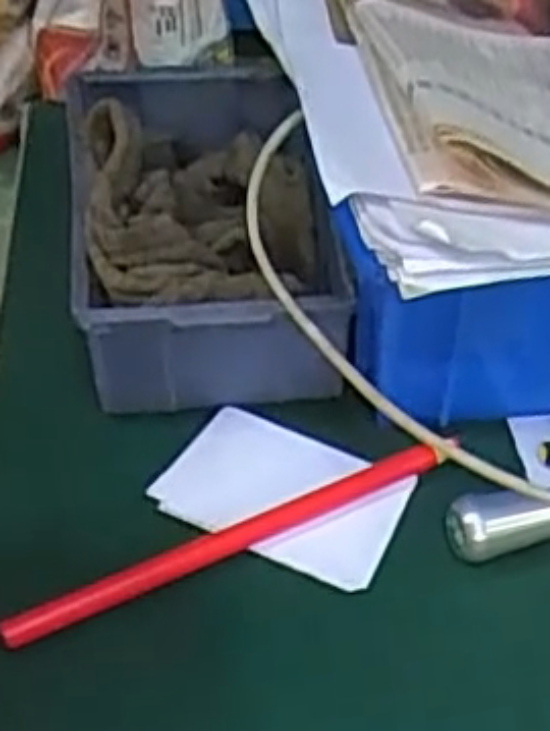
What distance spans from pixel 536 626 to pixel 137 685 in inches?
5.19

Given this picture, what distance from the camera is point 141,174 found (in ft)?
1.401

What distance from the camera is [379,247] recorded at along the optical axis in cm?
33.4

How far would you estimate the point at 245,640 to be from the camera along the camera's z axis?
0.373 meters

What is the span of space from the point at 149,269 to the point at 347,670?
0.492ft

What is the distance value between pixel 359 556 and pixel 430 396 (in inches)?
2.69

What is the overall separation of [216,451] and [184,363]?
1.30 inches

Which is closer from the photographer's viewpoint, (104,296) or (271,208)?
(104,296)

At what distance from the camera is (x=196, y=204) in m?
0.437

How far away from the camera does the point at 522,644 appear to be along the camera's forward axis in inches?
14.42

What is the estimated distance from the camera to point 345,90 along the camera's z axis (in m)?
0.440

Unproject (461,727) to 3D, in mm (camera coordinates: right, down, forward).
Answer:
(58, 113, 346)

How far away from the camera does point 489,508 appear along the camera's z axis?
380 mm

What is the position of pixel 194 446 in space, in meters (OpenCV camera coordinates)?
(-0.029, 0.030, 0.421)

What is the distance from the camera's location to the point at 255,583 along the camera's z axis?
1.274 ft

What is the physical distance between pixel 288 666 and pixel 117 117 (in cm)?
21.5

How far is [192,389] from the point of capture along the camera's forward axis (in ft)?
1.413

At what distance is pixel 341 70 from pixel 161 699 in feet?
0.770

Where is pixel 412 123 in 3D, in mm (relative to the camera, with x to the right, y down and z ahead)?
(43, -73, 363)
